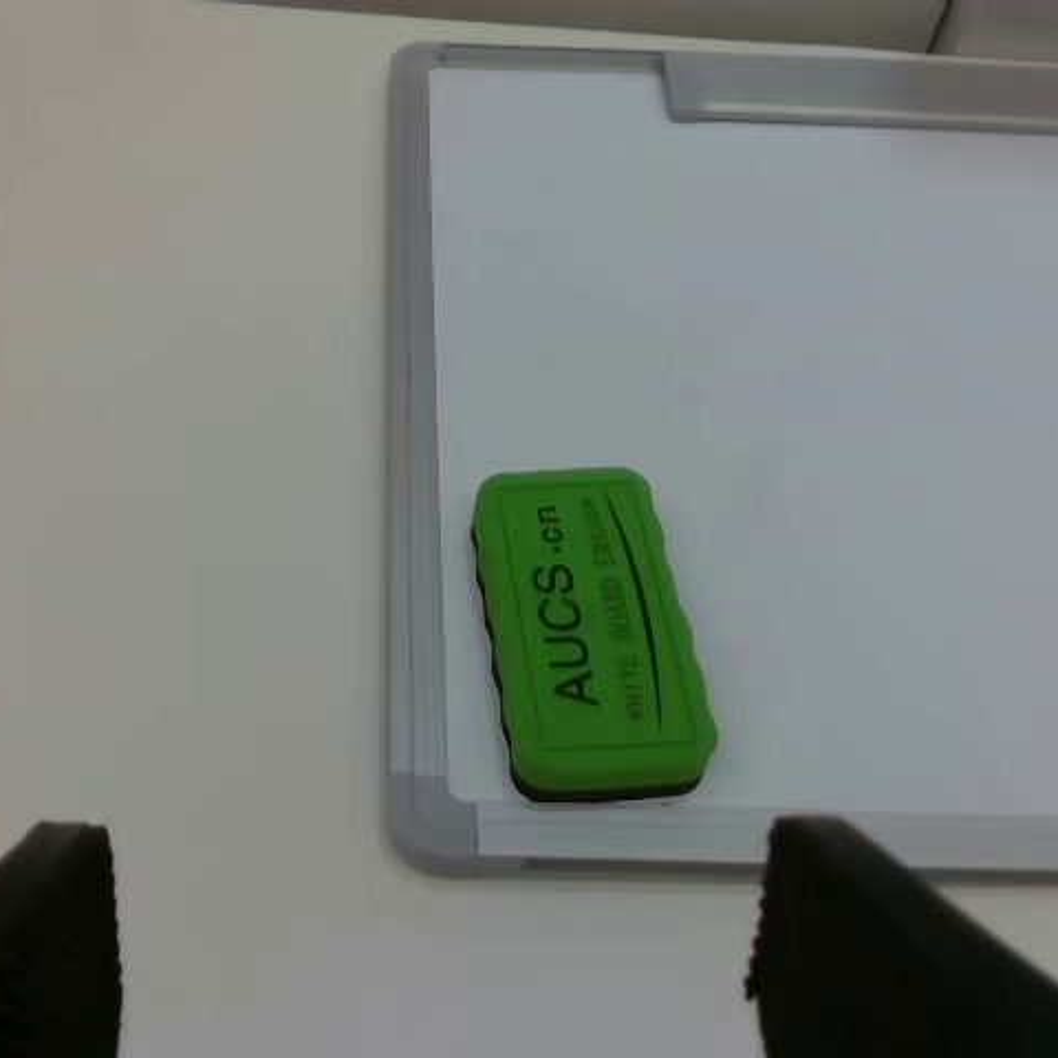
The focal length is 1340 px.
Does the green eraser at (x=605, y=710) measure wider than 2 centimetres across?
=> Yep.
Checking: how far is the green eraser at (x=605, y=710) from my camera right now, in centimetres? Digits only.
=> 36.7
